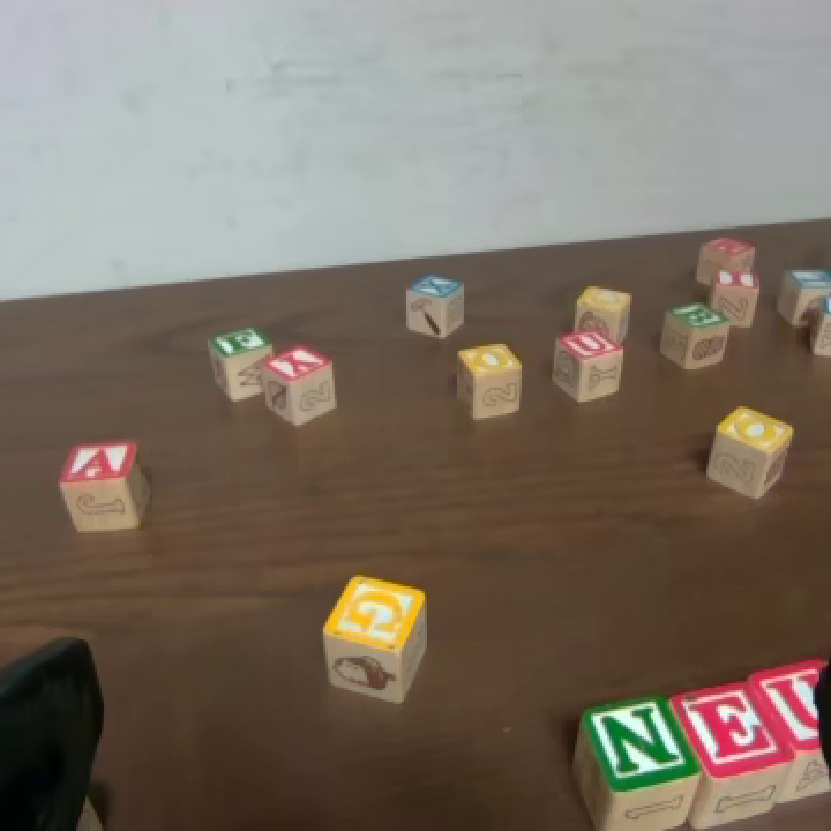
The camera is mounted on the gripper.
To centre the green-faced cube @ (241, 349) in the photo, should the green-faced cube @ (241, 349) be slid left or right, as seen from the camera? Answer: right
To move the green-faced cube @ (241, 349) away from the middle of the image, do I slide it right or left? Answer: left
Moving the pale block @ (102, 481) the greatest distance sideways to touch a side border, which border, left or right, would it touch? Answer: right
